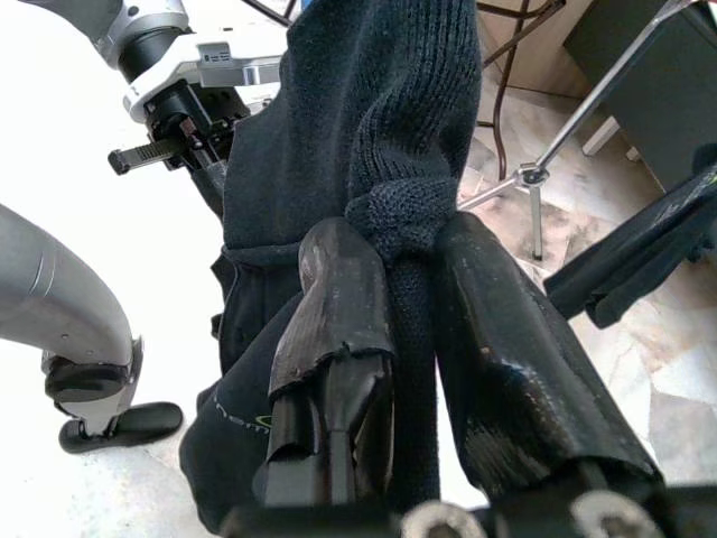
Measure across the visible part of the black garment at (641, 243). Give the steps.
Real size ~ 10.3 cm
Endpoints: (626, 222), (667, 277)
Size in pixels = sqrt((667 - 626)**2 + (277 - 222)**2) = 69 px
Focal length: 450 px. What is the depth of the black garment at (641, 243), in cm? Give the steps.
Distance from the camera = focal length * real size / size in pixels = 450 * 10.3 / 69 = 67.2 cm
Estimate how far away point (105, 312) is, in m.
0.430
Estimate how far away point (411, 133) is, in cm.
8.7
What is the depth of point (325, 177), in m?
0.132
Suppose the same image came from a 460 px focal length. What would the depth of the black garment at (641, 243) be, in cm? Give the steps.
Distance from the camera = focal length * real size / size in pixels = 460 * 10.3 / 69 = 68.7 cm
